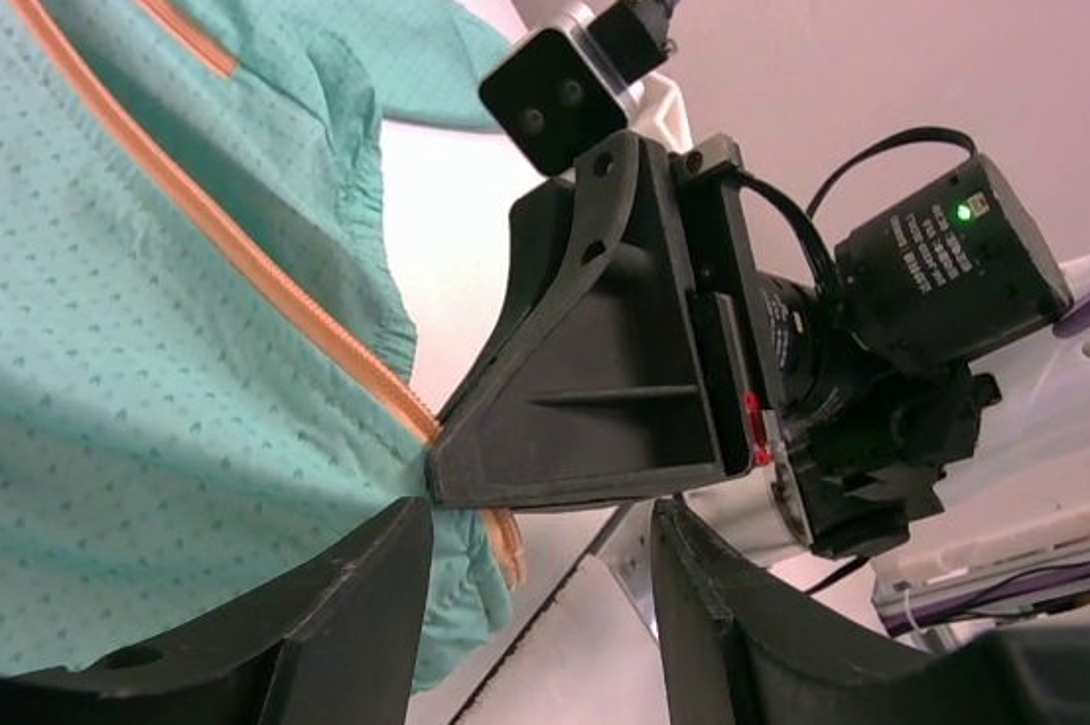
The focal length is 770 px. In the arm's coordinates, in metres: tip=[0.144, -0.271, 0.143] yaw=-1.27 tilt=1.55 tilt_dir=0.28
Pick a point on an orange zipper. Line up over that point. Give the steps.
Orange zipper: pixel (503, 527)
Where the gripper would land: (169, 684)
Gap right in the picture ≈ 0.018 m
Gap up in the picture ≈ 0.015 m
Picture right, in the arm's axes = (cos(yaw), sin(yaw)) = (cos(-1.27), sin(-1.27)) = (0.296, -0.955)
Picture up, in the arm's axes = (-sin(yaw), cos(yaw)) = (0.955, 0.296)
Move = gap right * picture right + gap up * picture up = 0.018 * (0.296, -0.955) + 0.015 * (0.955, 0.296) = (0.020, -0.013) m
Goal = tip + move = (0.144, -0.271) + (0.020, -0.013) = (0.164, -0.284) m
Length of the move = sqrt(0.020^2 + (-0.013)^2) = 0.024 m
Lined up already (within 0.02 m)? 0.024 >= 0.02, so no
